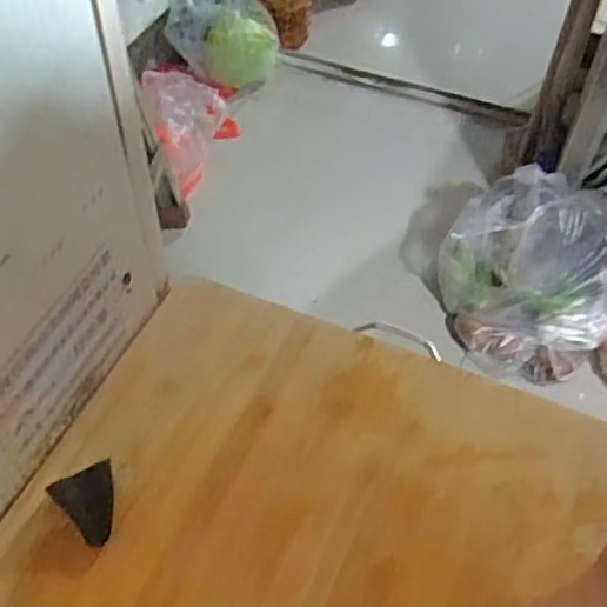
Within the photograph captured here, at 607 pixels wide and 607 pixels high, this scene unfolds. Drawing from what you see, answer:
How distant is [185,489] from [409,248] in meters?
1.118

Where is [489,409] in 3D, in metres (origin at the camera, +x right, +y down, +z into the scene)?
(0.140, 0.080, 0.535)

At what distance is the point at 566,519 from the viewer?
18.95 inches

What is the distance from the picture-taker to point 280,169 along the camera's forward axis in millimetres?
1847

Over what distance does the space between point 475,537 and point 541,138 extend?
1.614 meters

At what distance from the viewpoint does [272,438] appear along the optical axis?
0.524m

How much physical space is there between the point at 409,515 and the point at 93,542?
209 millimetres

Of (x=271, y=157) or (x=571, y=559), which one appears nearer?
(x=571, y=559)

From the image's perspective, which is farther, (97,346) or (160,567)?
(97,346)

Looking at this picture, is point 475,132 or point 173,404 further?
point 475,132

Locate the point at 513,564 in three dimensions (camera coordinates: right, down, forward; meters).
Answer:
(0.138, 0.171, 0.463)

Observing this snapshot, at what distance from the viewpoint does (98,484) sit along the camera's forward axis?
46.8 centimetres

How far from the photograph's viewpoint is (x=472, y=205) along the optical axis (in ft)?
4.642

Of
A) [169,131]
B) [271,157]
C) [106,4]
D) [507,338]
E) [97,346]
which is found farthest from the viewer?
[271,157]

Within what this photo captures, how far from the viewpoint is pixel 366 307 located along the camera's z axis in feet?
5.040

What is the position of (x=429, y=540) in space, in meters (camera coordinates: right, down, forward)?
(0.084, 0.158, 0.473)

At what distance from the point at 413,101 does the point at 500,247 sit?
2.115 ft

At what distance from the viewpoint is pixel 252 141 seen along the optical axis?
1.855 meters

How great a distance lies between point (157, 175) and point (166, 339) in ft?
3.169

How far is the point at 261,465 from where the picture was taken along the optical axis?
20.06 inches

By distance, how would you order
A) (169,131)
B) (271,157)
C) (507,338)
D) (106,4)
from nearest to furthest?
1. (106,4)
2. (507,338)
3. (169,131)
4. (271,157)

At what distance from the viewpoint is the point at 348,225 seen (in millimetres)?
1833

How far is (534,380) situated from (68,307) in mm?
1068
